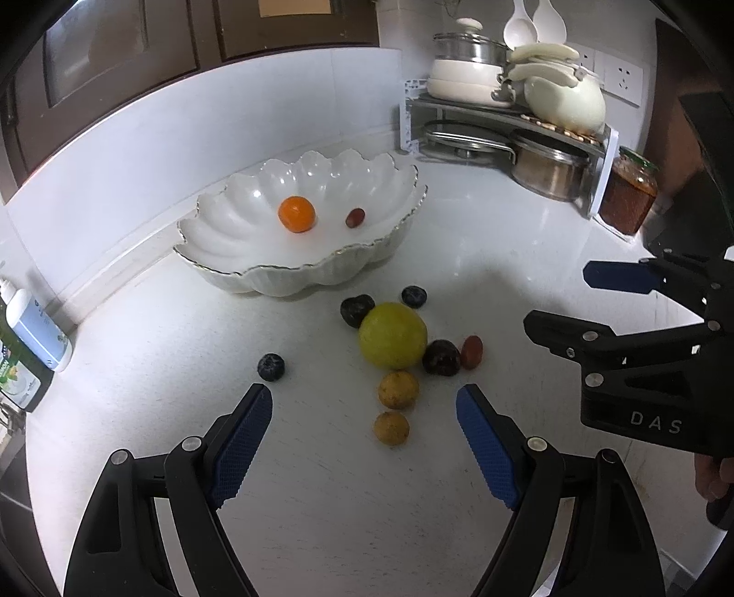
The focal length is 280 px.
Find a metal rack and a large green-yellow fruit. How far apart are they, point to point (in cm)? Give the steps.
Metal rack: pixel (416, 98), depth: about 43.8 cm
Large green-yellow fruit: pixel (393, 334), depth: about 18.3 cm
Offset across the image: about 44.9 cm
Depth offset = 43.8 - 18.3 = 25.5 cm
Distance = sqrt(offset across the image^2 + depth offset^2) = sqrt(44.9^2 + 25.5^2) = 51.6 cm
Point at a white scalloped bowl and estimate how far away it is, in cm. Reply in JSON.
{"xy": [238, 243], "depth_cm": 32.7}
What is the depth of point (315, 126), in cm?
42.6
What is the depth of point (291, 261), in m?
0.298
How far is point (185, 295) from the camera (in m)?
0.289
